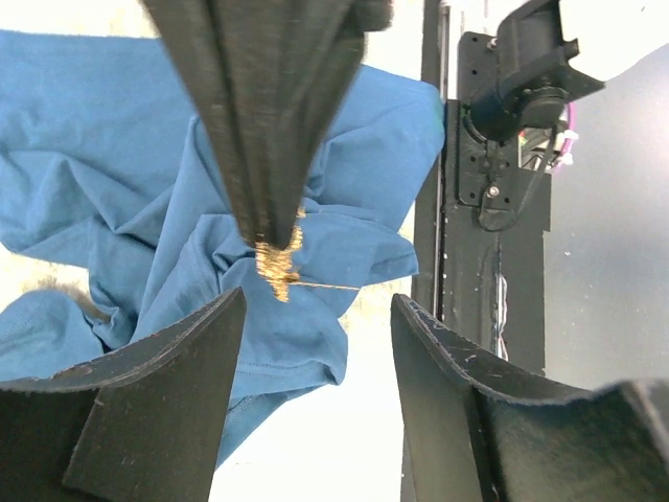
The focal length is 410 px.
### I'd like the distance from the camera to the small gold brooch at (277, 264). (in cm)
13.5 cm.

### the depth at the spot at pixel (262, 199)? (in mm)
116 mm.

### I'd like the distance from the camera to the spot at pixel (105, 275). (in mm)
348 mm.

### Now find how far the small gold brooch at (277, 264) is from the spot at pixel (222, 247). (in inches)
6.0 in.

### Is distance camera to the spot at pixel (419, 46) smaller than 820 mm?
Yep.

